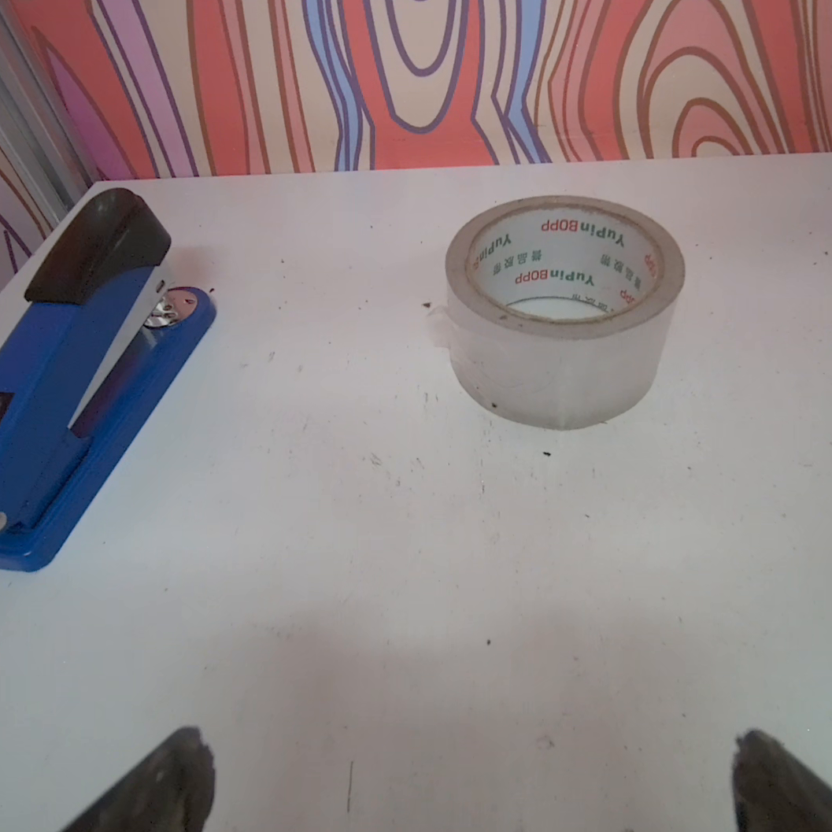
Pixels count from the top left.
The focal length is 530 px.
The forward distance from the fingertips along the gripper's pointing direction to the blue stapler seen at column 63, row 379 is 5.0 inches.
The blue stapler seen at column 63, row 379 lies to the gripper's left.
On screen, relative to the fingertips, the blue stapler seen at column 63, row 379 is higher.
